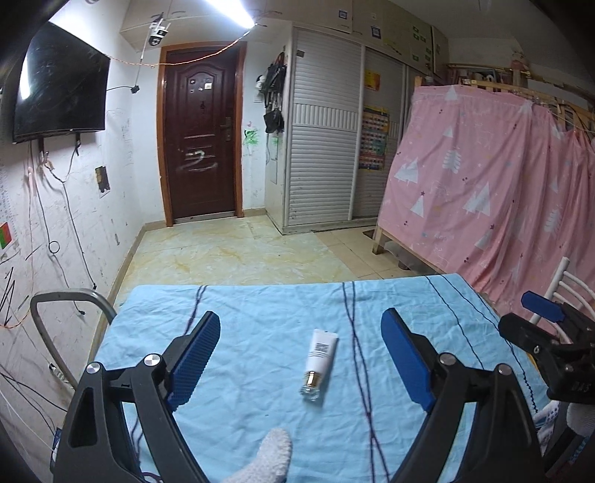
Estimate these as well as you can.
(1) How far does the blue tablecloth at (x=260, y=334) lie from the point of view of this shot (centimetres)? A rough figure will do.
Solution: Depth: 25cm.
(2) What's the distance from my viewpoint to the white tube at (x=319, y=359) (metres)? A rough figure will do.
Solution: The camera is 0.21m from the white tube at (x=319, y=359).
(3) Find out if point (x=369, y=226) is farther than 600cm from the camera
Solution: no
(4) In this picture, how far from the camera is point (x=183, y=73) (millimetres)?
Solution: The depth is 1555mm.
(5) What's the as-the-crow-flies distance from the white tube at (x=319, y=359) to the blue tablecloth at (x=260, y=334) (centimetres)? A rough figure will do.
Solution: ~7cm
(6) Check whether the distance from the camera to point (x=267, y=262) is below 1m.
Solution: no
